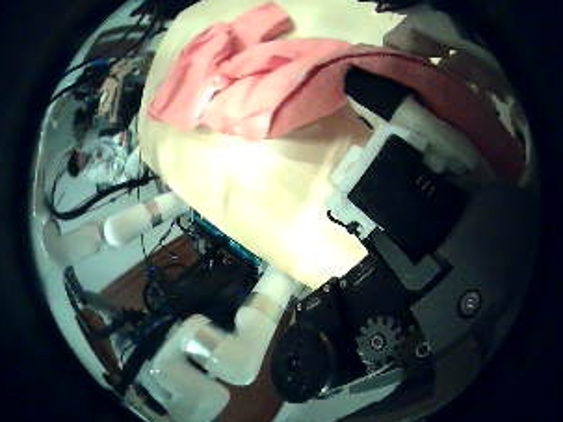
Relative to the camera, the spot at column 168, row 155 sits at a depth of thirty-six centimetres.
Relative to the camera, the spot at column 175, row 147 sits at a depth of thirty-four centimetres.
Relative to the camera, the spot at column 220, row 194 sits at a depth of thirty-three centimetres.
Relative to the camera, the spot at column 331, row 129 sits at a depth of nineteen centimetres.
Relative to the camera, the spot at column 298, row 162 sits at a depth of twenty-three centimetres.
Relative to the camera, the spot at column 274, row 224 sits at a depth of thirty centimetres.
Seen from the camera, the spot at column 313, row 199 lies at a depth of twenty-five centimetres.
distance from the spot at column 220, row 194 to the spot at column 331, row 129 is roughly twenty-eight centimetres
